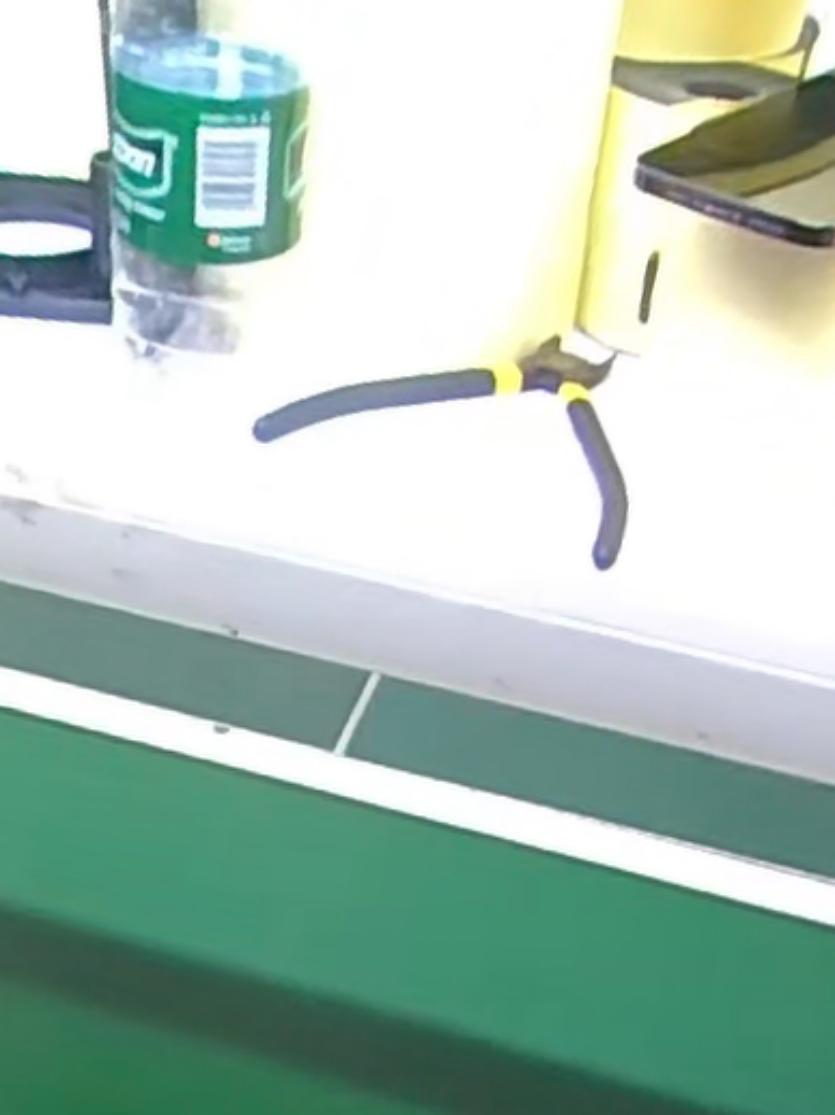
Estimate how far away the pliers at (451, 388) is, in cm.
53.0
